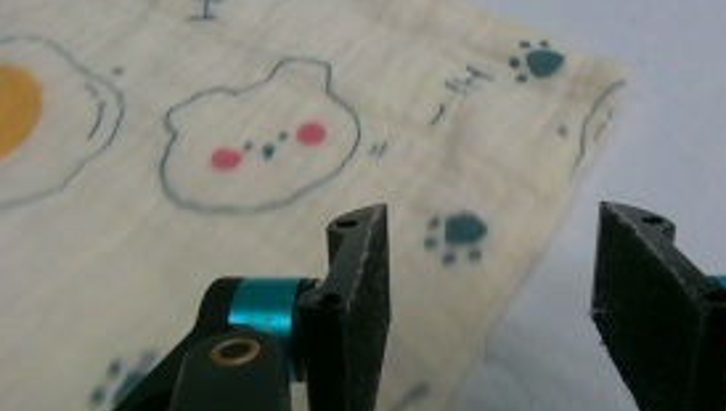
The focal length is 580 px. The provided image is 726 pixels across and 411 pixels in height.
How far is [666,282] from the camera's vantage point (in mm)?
73

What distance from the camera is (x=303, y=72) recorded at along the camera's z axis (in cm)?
17.8

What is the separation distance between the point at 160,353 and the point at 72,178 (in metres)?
0.062

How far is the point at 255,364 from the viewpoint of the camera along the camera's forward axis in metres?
0.066

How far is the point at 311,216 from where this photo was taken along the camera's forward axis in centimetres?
14.8

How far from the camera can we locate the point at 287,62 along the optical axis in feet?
0.595

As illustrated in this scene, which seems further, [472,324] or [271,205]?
[271,205]

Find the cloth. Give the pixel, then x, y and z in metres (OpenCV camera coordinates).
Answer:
(139, 152), at (-0.060, -0.014, 0.166)

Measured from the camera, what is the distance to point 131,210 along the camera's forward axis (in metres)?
0.155

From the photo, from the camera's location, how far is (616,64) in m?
0.170

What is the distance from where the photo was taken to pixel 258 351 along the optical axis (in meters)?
0.069

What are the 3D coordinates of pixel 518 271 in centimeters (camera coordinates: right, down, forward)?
(3.7, 1.6, 13.4)

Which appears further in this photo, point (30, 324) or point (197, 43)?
point (197, 43)

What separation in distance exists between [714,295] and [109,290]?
0.418ft

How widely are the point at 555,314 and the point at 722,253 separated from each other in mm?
46

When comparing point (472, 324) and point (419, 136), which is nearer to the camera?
point (472, 324)

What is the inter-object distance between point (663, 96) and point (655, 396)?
0.376ft

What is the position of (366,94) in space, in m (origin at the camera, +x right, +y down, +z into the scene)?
(0.002, -0.032, 0.171)
